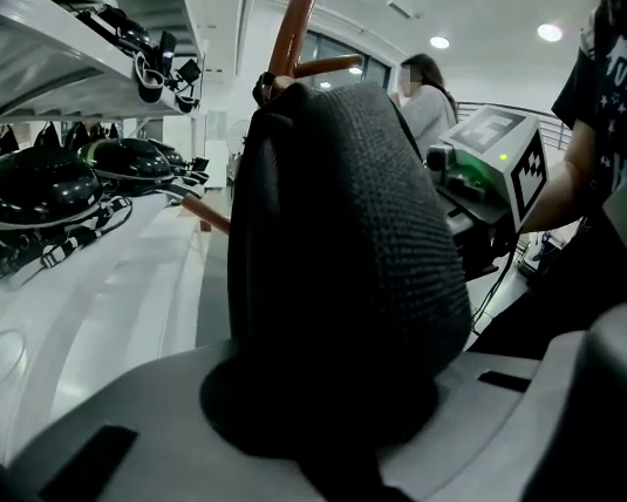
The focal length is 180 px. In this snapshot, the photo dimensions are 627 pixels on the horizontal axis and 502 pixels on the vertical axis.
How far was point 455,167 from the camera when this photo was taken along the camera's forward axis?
12.3 cm

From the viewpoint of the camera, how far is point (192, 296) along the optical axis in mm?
1092

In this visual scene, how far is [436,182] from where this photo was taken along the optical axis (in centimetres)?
14.0

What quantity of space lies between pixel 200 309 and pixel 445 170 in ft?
4.416

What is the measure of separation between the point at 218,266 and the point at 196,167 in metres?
0.840

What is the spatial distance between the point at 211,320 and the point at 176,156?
1.039 m

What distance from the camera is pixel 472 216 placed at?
0.102 m

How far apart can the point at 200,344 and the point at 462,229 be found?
1.169 m

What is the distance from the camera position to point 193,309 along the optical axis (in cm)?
101.6

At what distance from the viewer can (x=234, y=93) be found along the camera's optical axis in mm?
2996

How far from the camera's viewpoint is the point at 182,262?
2.830 feet

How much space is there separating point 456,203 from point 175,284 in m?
1.007

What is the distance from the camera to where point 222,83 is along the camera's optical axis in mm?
2755

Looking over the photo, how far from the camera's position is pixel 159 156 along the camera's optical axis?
592 millimetres

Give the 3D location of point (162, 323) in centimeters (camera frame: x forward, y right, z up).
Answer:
(54.8, -58.6, -29.6)

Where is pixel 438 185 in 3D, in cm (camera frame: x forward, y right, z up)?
(13.8, 11.7, 5.9)

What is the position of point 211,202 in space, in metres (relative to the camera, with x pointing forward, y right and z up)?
(2.919, -1.891, 0.874)

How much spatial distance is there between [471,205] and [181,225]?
1.555 m
